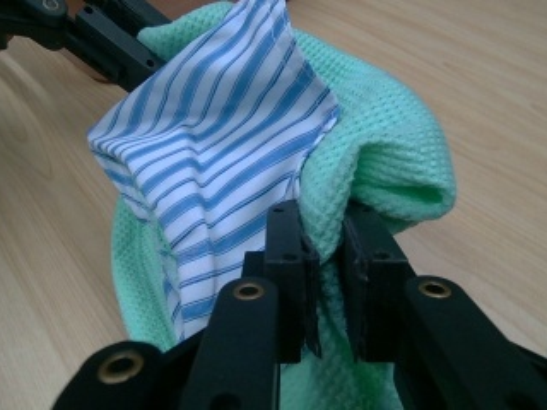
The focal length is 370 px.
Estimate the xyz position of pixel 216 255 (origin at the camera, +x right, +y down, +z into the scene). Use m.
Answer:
(-0.015, 0.014, 0.101)

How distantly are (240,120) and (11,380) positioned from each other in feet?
0.520

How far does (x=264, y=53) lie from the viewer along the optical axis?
0.115 metres

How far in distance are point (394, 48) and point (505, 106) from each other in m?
0.107

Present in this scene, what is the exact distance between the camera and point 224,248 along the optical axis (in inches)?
4.04

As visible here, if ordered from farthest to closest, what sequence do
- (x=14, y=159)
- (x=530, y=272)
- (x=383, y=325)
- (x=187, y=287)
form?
(x=14, y=159) > (x=530, y=272) > (x=187, y=287) > (x=383, y=325)

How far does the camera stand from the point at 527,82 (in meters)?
0.286

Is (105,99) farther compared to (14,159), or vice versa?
(105,99)

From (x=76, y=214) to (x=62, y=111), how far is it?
10.8 centimetres

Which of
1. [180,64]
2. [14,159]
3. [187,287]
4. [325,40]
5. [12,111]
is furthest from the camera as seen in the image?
[325,40]

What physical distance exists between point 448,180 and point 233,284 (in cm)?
5.8

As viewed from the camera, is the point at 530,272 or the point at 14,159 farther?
the point at 14,159

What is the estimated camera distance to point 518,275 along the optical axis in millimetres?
187

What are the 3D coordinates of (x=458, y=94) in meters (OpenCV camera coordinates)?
(0.143, -0.085, 0.279)

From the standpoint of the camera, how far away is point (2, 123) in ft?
0.933

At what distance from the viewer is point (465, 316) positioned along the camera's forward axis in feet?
0.196

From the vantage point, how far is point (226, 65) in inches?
4.69

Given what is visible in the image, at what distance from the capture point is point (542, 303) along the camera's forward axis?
17.8 cm

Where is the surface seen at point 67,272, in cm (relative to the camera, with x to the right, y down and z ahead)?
(-11.0, 3.6, 20.3)

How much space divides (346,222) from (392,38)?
0.302m

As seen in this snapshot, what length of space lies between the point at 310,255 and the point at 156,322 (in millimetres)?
91

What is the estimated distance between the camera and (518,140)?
0.247 m

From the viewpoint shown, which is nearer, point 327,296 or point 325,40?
point 327,296
